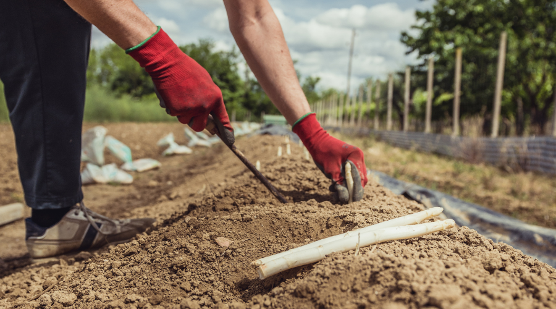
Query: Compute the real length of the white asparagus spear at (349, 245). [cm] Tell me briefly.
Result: Probably 25.0cm.
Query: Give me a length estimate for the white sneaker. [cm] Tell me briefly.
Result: around 26.7cm
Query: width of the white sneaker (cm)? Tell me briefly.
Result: Maybe 9.4cm.
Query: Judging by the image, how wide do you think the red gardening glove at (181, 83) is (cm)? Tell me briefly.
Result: 8.4cm wide.
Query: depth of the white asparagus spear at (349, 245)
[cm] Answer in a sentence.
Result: The white asparagus spear at (349, 245) sits about 47.1cm away.
